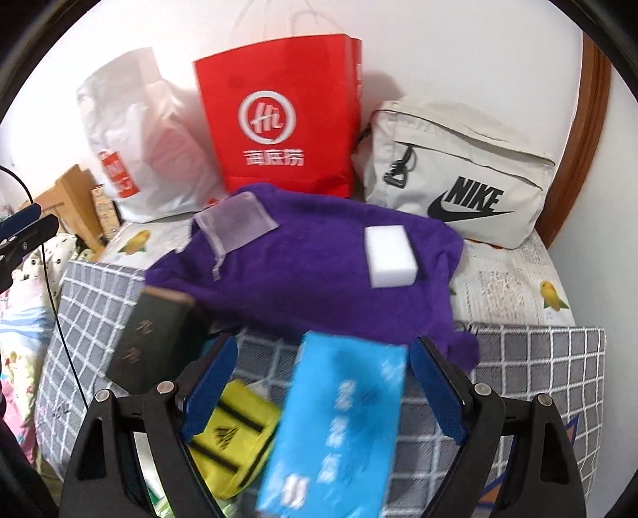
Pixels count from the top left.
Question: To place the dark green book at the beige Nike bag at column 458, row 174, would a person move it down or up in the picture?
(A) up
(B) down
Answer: (A)

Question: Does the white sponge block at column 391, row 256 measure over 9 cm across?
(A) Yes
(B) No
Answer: (B)

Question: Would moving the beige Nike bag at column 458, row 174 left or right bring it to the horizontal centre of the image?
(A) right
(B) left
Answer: (B)

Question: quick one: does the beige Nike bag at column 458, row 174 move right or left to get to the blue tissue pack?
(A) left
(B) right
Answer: (A)

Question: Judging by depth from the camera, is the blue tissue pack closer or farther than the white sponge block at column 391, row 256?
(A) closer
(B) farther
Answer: (A)

